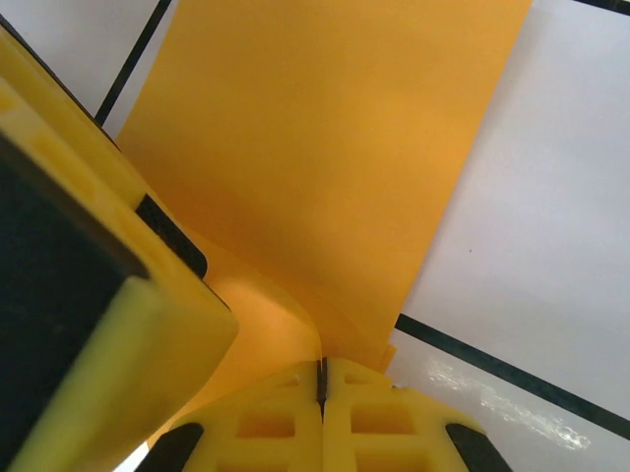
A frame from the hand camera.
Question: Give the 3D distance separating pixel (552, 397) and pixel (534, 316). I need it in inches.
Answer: roughly 0.7 in

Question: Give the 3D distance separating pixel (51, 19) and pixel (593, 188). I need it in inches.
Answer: roughly 6.7 in

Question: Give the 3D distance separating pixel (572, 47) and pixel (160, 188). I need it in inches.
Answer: roughly 4.7 in

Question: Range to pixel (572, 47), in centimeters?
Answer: roughly 10.2 cm

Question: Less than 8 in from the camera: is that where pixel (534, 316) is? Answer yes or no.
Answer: yes

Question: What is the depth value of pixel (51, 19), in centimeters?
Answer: roughly 12.7 cm

